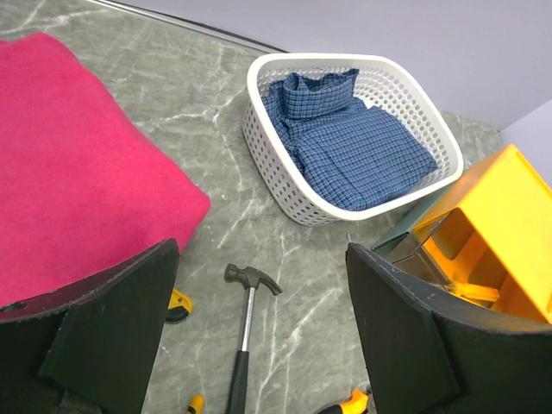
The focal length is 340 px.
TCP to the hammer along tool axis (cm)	9.4
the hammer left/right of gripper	left
